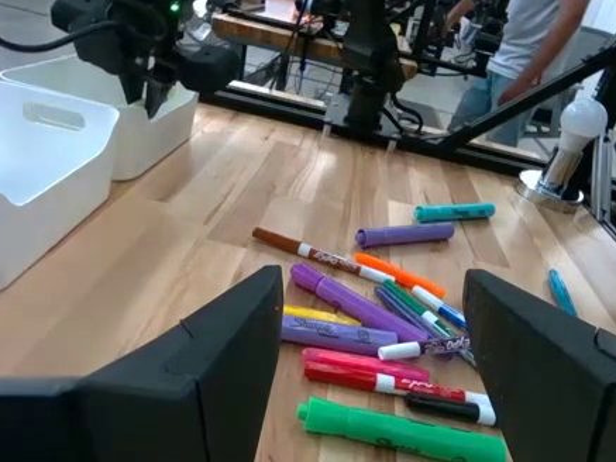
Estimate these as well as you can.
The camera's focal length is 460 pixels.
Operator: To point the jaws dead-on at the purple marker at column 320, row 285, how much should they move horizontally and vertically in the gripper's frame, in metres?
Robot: 0.027 left / 0.123 down
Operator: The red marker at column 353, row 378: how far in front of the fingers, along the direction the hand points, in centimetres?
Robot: 13.9
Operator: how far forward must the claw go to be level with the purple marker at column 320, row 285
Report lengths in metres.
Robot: 0.226
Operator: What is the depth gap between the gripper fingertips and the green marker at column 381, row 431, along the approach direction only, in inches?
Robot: 4.0
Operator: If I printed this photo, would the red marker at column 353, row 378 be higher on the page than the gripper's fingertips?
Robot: no
